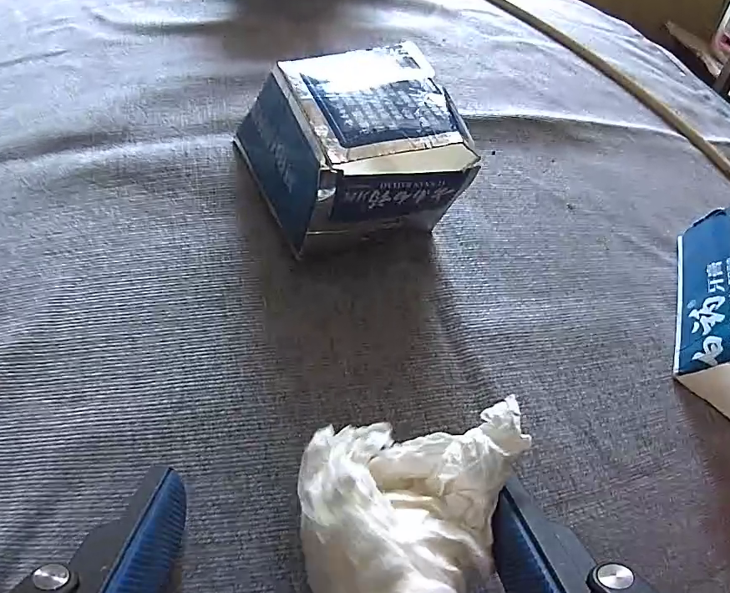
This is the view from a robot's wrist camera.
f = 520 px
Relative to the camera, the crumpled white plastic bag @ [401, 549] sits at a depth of nine centimetres.
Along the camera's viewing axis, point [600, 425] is fifteen centimetres out.
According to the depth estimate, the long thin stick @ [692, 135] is thirty-one centimetres from the camera.
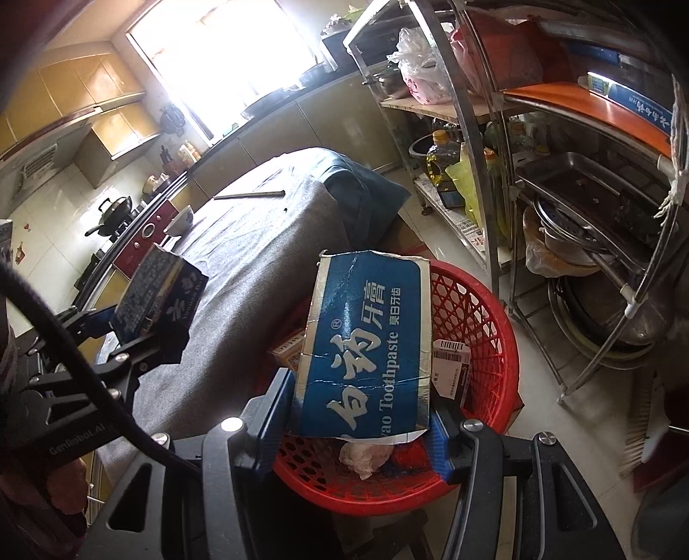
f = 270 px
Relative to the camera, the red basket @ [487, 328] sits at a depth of twenty centimetres.
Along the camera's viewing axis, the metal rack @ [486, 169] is forty-one centimetres out.
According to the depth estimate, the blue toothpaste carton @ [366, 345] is ten centimetres from the camera.
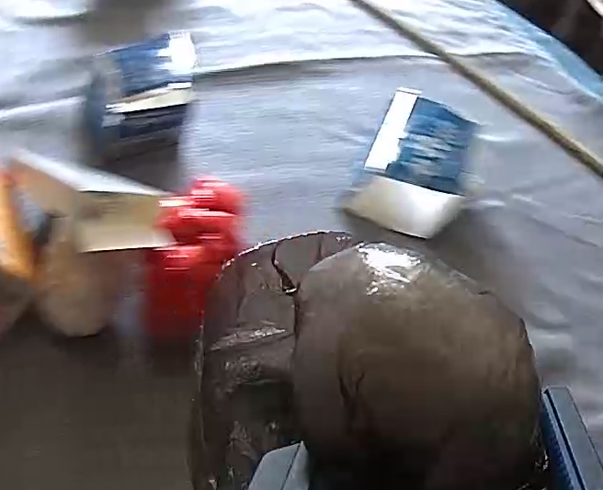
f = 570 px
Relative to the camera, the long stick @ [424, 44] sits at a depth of forty-nine centimetres.
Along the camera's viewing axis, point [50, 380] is twenty-four centimetres out.
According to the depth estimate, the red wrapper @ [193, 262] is twenty-four centimetres from the camera.
